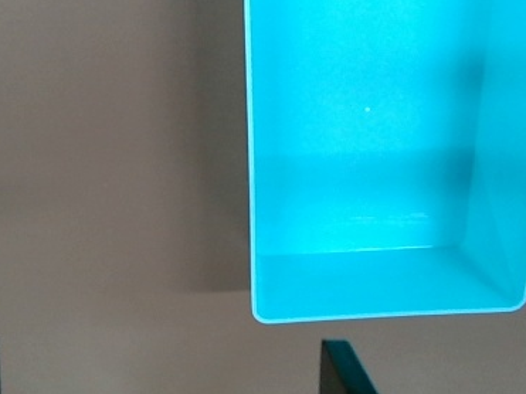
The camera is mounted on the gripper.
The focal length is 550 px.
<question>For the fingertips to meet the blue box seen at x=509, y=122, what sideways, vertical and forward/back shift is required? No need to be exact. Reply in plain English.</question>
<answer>Should be 0.28 m right, 0.05 m up and 0.31 m forward.</answer>
